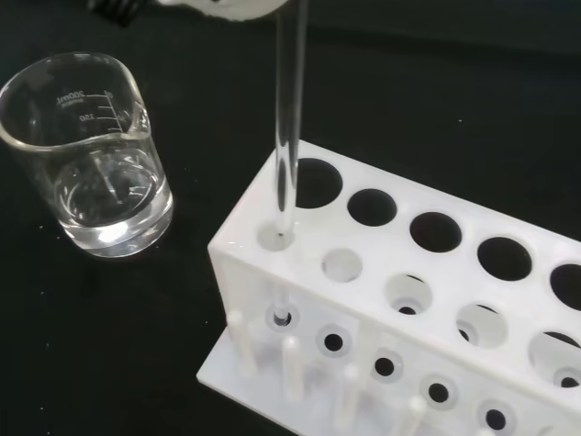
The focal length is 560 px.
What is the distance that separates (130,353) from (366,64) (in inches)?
10.33

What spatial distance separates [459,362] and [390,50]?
285 millimetres

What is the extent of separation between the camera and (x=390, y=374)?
28.4 centimetres

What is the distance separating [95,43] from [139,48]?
3.5cm

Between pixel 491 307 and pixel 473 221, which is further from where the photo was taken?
pixel 473 221

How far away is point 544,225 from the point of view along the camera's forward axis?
33.7 cm

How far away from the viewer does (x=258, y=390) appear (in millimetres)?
281

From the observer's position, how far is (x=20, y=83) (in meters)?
0.280

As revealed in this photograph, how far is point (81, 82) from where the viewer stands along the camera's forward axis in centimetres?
29.7

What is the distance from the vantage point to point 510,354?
0.666 ft

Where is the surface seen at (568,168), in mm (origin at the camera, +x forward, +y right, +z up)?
(360, 177, 32)

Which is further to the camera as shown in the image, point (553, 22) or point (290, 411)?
point (553, 22)

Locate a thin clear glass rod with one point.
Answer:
(289, 127)

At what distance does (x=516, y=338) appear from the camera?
207 mm

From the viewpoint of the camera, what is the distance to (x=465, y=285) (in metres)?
0.219

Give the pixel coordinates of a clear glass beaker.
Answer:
(86,154)

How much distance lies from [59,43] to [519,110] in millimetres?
345

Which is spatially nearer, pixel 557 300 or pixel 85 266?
pixel 557 300

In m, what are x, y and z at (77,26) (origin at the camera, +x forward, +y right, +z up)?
(0.450, -0.169, 0.152)

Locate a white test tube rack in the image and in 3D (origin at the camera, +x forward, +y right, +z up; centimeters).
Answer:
(428,300), at (22.1, 5.4, -3.3)
